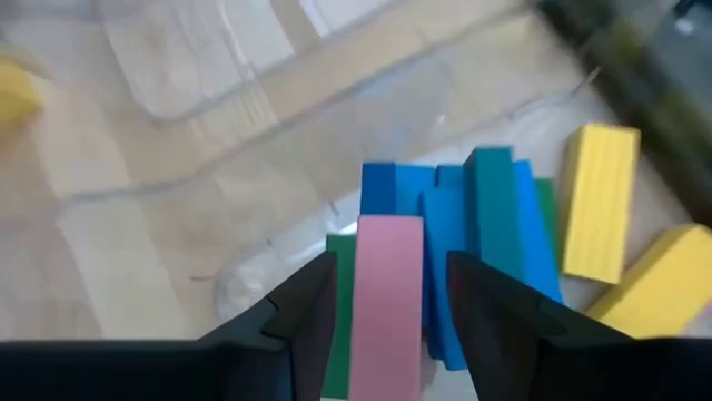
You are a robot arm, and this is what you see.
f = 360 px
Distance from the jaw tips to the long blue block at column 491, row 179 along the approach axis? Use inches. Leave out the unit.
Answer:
1.2
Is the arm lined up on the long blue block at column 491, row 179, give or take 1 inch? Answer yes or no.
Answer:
no
